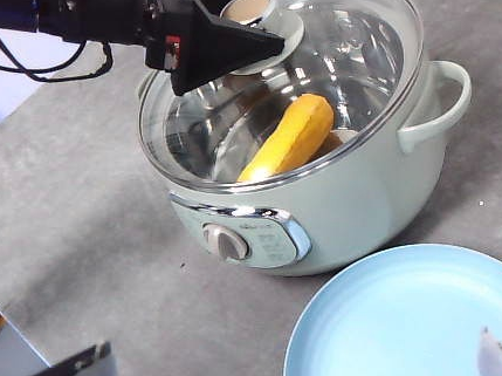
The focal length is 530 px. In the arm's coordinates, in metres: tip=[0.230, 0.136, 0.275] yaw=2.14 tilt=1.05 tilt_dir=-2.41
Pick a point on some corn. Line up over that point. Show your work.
Corn: at (290, 136)
Spot straight below the gripper: below the picture
Gap right in the picture: about -0.055 m
Gap up in the picture: about 0.293 m
Picture right, in the arm's axes = (cos(yaw), sin(yaw)) = (cos(2.14), sin(2.14)) = (-0.539, 0.842)
Picture up, in the arm's axes = (-sin(yaw), cos(yaw)) = (-0.842, -0.539)
Move = gap right * picture right + gap up * picture up = -0.055 * (-0.539, 0.842) + 0.293 * (-0.842, -0.539) = (-0.217, -0.204) m
New position = tip + move = (0.230, 0.136) + (-0.217, -0.204) = (0.013, -0.068) m
Length of the move = sqrt((-0.217)^2 + (-0.204)^2) = 0.298 m
Lined up before moving (within 0.02 m)? 0.298 >= 0.02, so no
